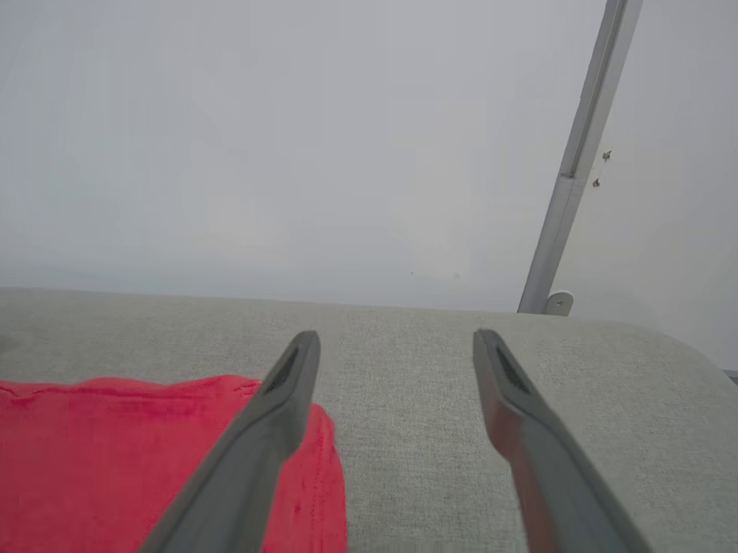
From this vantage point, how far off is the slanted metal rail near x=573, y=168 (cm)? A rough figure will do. 51 cm
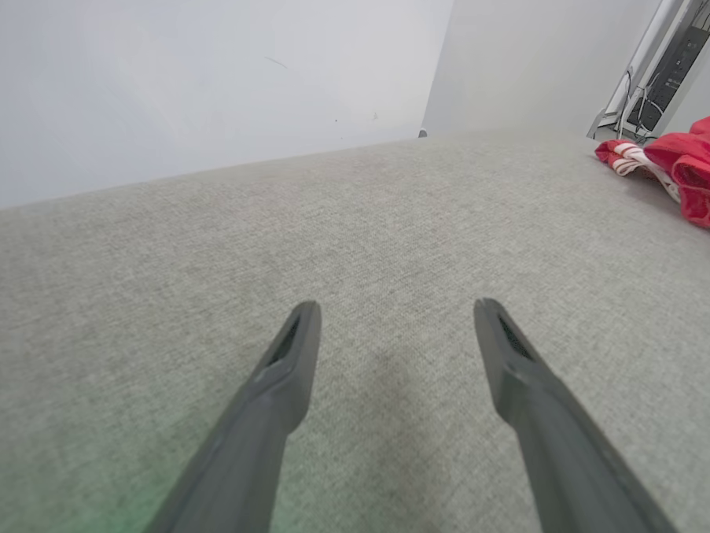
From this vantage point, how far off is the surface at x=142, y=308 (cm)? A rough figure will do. 13 cm
